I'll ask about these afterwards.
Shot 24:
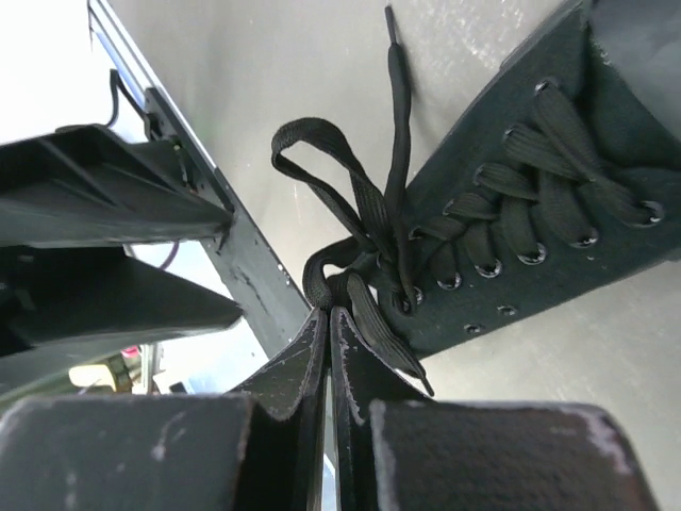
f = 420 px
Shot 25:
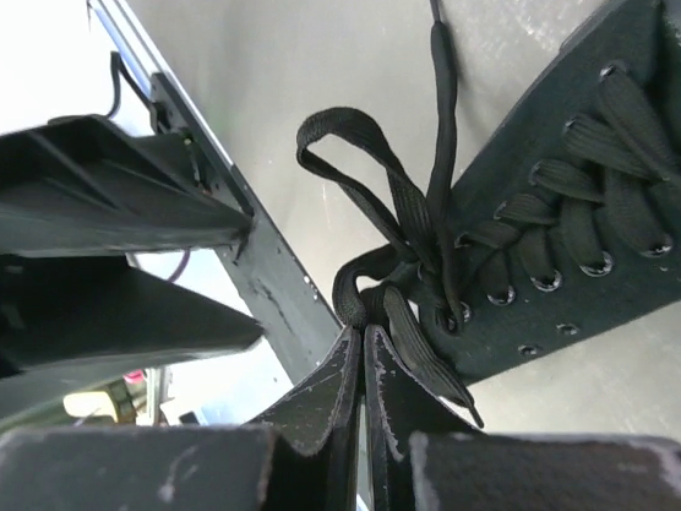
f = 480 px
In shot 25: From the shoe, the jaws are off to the left as seen in the photo.
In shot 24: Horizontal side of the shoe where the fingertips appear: left
